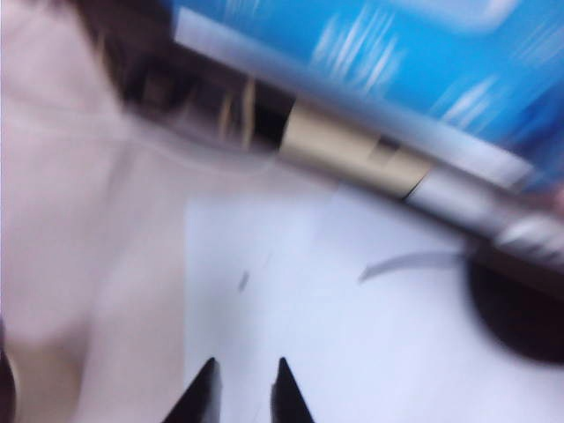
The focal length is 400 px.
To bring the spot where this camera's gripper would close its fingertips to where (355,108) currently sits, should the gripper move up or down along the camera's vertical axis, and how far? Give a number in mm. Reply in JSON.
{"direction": "up", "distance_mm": 87}

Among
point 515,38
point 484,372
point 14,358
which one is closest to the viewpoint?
point 515,38

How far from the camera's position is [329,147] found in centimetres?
24.8

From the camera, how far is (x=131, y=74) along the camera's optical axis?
26.2 cm

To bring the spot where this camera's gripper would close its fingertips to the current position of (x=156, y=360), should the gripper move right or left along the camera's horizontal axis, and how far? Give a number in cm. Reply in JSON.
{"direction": "left", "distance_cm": 7.1}

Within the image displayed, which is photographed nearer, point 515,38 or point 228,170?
point 515,38

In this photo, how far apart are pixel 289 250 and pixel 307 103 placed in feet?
0.343

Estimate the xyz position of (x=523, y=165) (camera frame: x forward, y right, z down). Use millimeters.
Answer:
(184, 108, -21)

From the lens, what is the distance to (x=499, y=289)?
266mm

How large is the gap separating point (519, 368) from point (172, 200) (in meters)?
0.261

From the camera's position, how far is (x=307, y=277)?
0.274 metres

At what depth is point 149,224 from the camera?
276 mm

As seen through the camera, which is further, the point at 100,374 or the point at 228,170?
the point at 228,170

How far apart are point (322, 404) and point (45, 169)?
0.245 meters

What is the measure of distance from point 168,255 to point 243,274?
52mm

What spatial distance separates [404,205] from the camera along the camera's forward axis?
0.299m

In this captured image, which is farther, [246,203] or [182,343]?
[246,203]

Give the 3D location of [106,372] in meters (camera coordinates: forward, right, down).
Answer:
(0.243, -0.109, 0.098)

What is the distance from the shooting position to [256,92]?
0.730 feet

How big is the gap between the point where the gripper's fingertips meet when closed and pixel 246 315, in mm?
170

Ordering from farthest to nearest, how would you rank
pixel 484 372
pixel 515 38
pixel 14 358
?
pixel 484 372, pixel 14 358, pixel 515 38

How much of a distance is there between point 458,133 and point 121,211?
217mm

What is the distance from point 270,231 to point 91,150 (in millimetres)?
142

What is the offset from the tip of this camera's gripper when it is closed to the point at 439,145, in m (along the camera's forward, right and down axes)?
(0.093, 0.080, -0.067)

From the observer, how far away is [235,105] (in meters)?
0.242

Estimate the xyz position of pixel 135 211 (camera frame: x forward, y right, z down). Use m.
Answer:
(0.278, -0.105, 0.001)

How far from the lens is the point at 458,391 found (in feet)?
0.849
